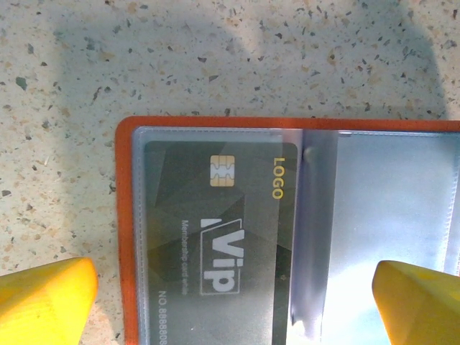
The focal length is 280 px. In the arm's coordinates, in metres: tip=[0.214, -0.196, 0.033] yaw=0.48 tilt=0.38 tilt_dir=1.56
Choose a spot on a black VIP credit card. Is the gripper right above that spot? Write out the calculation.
Black VIP credit card: at (221, 198)
Going straight down, the gripper lands at: (227, 256)
Offset right in the image ≈ -0.001 m
Offset up in the image ≈ 0.023 m
Image right, in the arm's axes = (cos(yaw), sin(yaw)) = (cos(0.48), sin(0.48)) = (0.887, 0.462)
Image up, in the arm's axes = (-sin(yaw), cos(yaw)) = (-0.462, 0.887)
Move = offset right × image right + offset up × image up = -0.001 × (0.887, 0.462) + 0.023 × (-0.462, 0.887) = (-0.012, 0.020) m
Goal = tip + move = (0.214, -0.196) + (-0.012, 0.020) = (0.202, -0.176) m
Distance to move = √((-0.012)² + 0.020²) = 0.023 m
Lined up (within 0.02 m)? 0.023 ≥ 0.02, so no
